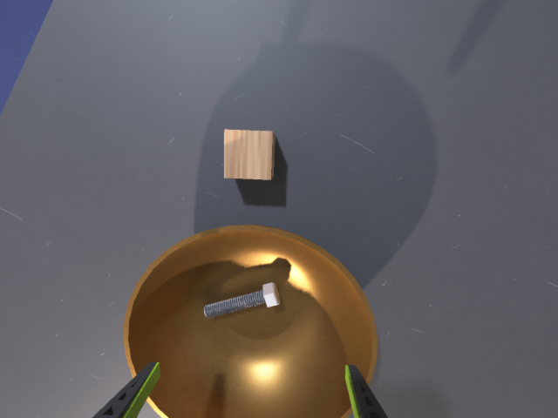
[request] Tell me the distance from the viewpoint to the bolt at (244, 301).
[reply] Around 216mm.
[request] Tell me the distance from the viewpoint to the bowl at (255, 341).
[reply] Around 235mm.
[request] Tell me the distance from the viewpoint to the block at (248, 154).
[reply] Around 183mm.
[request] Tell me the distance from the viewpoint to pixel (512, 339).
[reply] Around 231mm.
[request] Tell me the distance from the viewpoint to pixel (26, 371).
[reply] Around 254mm.
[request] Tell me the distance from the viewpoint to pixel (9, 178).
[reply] Around 222mm.
